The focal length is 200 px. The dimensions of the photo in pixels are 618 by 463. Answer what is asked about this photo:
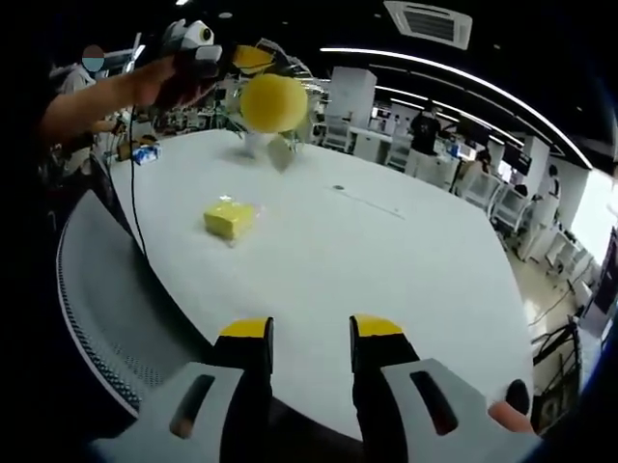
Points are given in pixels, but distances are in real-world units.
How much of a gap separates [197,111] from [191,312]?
20.253 feet

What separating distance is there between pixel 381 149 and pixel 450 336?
10.737ft

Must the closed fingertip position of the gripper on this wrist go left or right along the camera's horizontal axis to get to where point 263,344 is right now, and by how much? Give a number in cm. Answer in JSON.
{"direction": "left", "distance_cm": 3.2}

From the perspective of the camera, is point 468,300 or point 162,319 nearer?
point 162,319

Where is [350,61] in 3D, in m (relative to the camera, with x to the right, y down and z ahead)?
(1.029, -4.366, 3.940)

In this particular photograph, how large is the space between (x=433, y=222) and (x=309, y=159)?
640mm

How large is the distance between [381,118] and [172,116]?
5.89 metres

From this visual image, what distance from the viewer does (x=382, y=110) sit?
5.00 metres

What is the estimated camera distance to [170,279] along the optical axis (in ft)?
0.91

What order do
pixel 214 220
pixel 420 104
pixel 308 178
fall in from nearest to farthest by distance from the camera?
pixel 214 220, pixel 308 178, pixel 420 104

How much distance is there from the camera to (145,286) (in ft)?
0.83

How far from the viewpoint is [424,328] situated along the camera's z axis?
262 mm

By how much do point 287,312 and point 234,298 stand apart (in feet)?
0.27

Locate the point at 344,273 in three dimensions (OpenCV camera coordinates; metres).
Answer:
(0.060, 0.081, 0.355)

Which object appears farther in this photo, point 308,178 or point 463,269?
point 308,178

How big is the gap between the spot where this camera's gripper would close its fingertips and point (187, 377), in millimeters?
97

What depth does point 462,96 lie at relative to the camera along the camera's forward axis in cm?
355.4

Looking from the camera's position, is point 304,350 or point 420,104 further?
point 420,104

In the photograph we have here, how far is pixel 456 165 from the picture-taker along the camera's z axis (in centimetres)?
265.9

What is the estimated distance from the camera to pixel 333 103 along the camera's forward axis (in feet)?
15.79

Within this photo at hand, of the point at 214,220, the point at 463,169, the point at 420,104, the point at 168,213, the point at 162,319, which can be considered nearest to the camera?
the point at 162,319

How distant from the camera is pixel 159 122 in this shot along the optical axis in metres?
3.90

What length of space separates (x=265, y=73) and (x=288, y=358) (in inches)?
13.63

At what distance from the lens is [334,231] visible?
0.46 metres

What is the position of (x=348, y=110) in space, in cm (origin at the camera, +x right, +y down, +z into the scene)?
(100.4, -315.8, 476.4)

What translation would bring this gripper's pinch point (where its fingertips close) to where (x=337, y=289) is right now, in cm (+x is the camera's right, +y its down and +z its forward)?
(3.3, 4.6, 19.4)

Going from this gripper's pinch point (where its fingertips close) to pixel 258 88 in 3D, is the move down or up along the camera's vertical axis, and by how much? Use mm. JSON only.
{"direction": "up", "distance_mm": 219}
